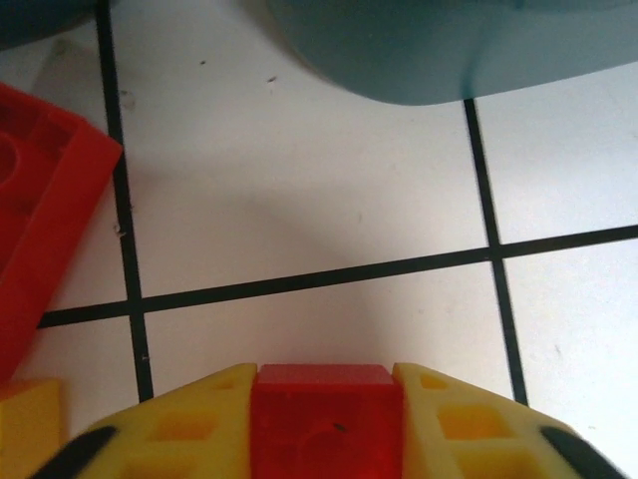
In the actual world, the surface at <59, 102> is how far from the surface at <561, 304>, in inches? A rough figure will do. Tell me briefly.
Going straight from the surface at <59, 102> to the surface at <561, 304> covers 6 inches.

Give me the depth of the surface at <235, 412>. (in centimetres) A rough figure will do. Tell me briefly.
From the viewpoint of this photo, the surface at <235, 412> is 7 centimetres away.

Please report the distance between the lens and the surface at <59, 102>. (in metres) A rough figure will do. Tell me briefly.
The estimated depth of the surface at <59, 102> from the camera is 0.11 metres.

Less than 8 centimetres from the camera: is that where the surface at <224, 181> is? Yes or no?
no

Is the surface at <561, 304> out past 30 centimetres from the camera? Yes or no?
no

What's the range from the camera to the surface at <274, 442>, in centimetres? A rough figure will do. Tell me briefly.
Seen from the camera, the surface at <274, 442> lies at a depth of 8 centimetres.

